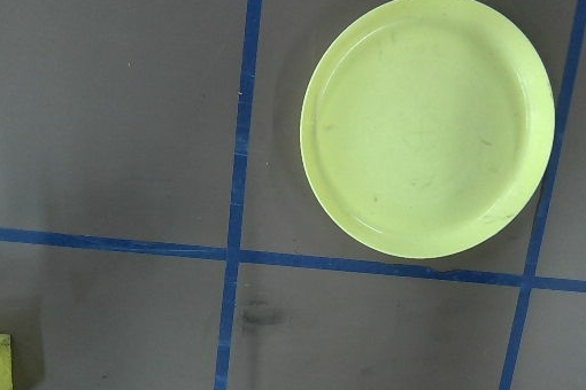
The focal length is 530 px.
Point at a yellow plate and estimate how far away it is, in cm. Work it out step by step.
Location: (426, 117)
Opposite edges: (301, 126), (553, 126)
Size in the image = 553 − 301 = 252 px
True size ≈ 18.4 cm
Distance from the camera = focal length × true size ÷ size in the image = 530 × 18.4 ÷ 252 = 38.7 cm
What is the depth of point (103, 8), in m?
0.364
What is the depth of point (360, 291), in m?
0.422
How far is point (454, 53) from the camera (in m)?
0.381
